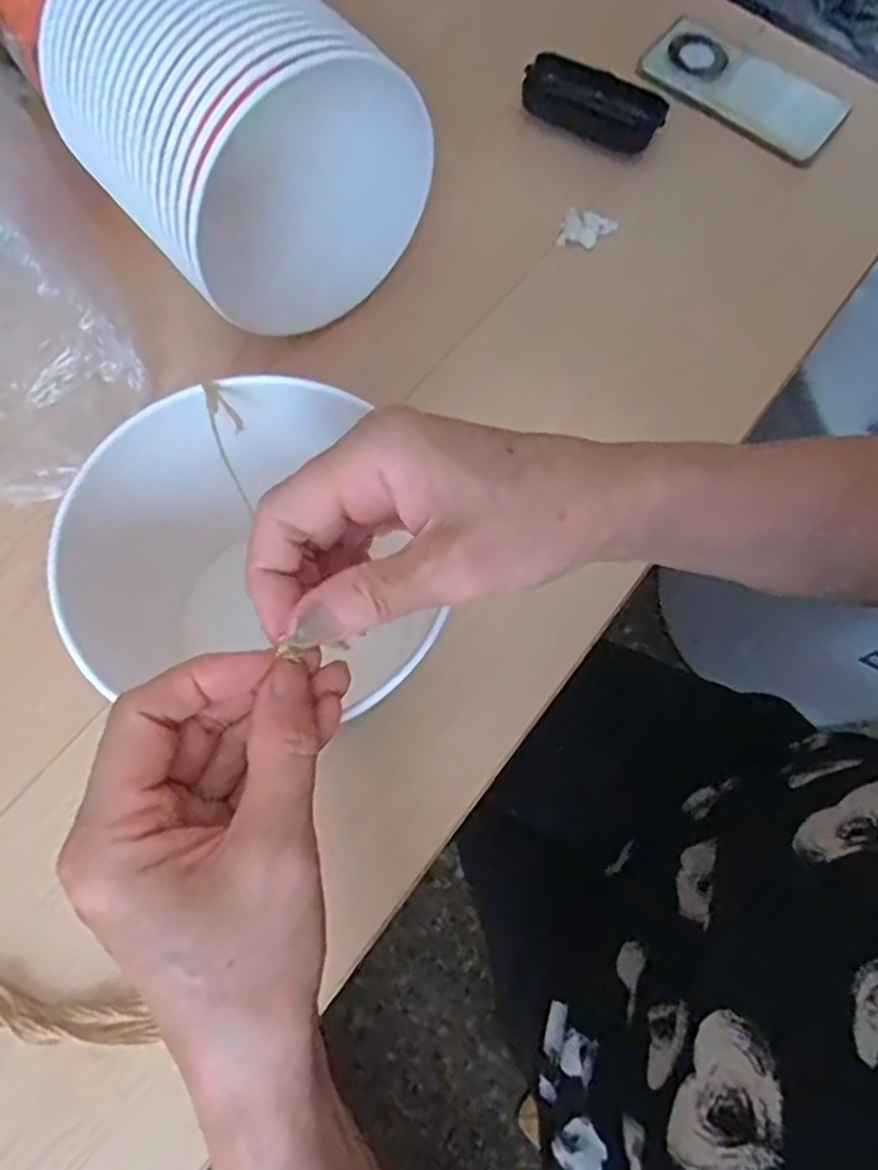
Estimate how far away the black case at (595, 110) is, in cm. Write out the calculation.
Opposite edges: (526, 66), (663, 126)
Actual size ≈ 12.0 cm
Size in the image = √((663 − 526)² + (126 − 66)²) = 150 px
Focal length ≈ 720 px
Distance from the camera = focal length × actual size / size in the image = 720 × 12.0 / 150 = 57.6 cm
